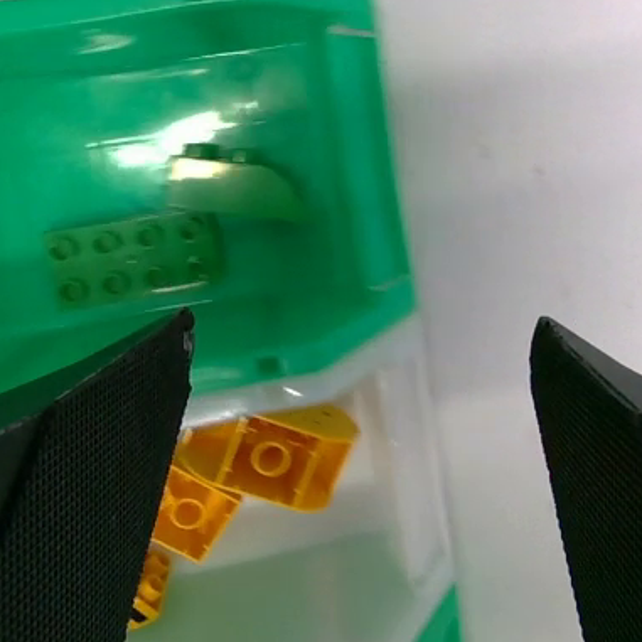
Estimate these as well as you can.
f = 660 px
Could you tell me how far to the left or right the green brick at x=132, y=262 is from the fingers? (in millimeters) Maybe 93 millimeters left.
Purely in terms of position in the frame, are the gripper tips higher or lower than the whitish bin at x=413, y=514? The gripper tips are higher in the frame.
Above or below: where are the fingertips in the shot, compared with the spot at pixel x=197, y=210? The fingertips appear below the spot at pixel x=197, y=210 in the shot.
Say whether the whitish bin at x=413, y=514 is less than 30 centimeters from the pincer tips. yes
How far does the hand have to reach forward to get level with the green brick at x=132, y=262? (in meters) 0.075 meters from the fingertips.
